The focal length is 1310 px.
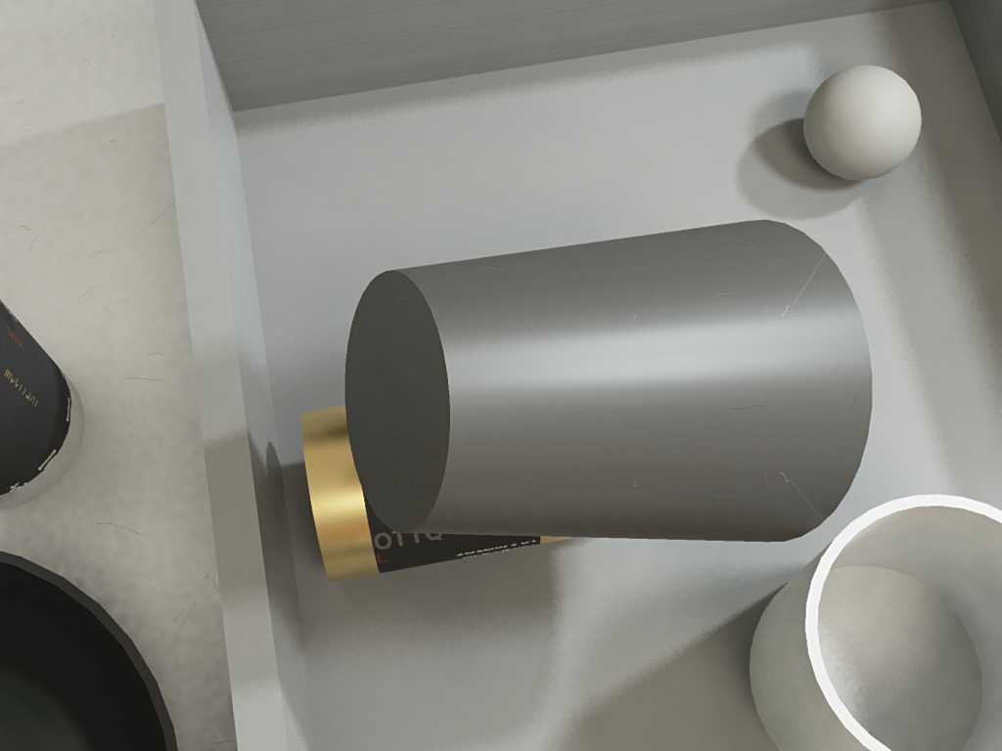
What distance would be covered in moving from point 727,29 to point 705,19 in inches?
0.54

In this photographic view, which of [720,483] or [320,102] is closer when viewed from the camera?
[720,483]

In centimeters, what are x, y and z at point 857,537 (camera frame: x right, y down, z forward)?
(10.1, 4.6, 37.0)

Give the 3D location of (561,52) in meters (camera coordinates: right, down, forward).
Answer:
(0.022, -0.120, 0.487)

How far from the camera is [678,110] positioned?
0.485 meters

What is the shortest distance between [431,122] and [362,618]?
0.183 m

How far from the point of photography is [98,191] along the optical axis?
0.475m

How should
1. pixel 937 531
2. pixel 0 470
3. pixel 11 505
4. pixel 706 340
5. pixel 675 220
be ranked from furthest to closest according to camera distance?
pixel 675 220
pixel 11 505
pixel 0 470
pixel 937 531
pixel 706 340

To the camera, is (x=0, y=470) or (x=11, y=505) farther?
(x=11, y=505)

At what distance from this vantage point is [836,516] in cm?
43.1

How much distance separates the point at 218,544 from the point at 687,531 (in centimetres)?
12.5

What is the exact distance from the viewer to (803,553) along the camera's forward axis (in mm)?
427

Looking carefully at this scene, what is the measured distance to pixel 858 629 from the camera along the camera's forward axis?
0.414 m

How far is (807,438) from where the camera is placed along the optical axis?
0.318m

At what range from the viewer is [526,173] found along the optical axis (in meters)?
0.475

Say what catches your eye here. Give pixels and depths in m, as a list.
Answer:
- cup (614,389): 0.297 m

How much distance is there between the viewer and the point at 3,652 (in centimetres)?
40.3
